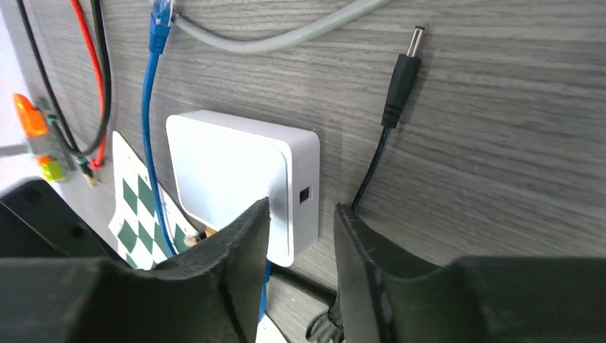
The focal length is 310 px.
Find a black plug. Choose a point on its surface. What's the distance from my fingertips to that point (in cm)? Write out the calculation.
Where the fingertips would meet: at (298, 207), depth ~ 14.9 cm
Black plug: at (409, 62), depth ~ 10.7 cm
Ahead = object depth - fingertip depth = 10.7 - 14.9 = -4.2 cm
Right of the fingertips ~ 3.9 cm
Down from the fingertips ~ -5.5 cm
Distance = sqrt(ahead**2 + right**2 + down**2) = sqrt((-4.2)**2 + 3.9**2 + (-5.5)**2) = 7.9 cm
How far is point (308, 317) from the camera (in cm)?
20.1
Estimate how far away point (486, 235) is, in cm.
11.2
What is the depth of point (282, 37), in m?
0.142
